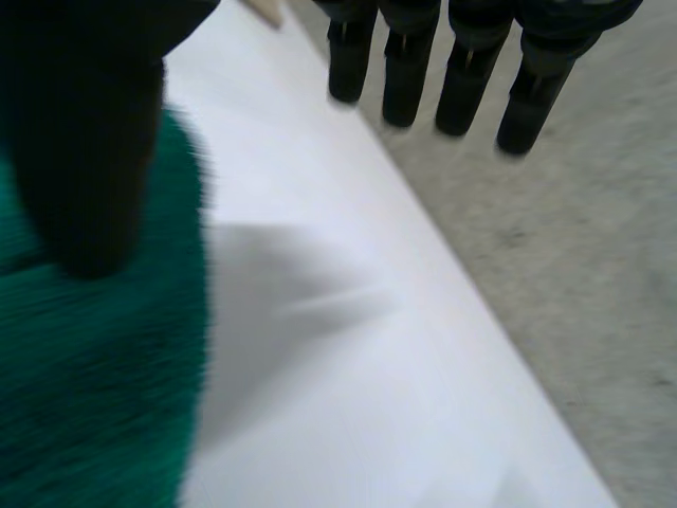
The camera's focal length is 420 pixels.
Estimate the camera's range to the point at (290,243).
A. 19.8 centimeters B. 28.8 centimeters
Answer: B.
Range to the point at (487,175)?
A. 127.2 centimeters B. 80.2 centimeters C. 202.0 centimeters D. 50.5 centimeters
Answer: D.
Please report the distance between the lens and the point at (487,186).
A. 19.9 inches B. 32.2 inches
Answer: A.
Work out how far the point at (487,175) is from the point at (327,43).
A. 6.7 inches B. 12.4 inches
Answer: B.
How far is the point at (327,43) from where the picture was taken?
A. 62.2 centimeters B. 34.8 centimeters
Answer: A.
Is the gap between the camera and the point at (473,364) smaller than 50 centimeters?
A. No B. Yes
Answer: B.
